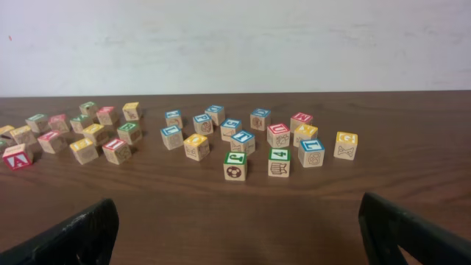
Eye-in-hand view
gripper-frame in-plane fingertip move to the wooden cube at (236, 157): right 0.1 inches / down 4.2 inches
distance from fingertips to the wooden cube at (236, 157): 9.9 inches
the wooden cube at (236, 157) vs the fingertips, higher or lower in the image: higher
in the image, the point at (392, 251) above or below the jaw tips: below
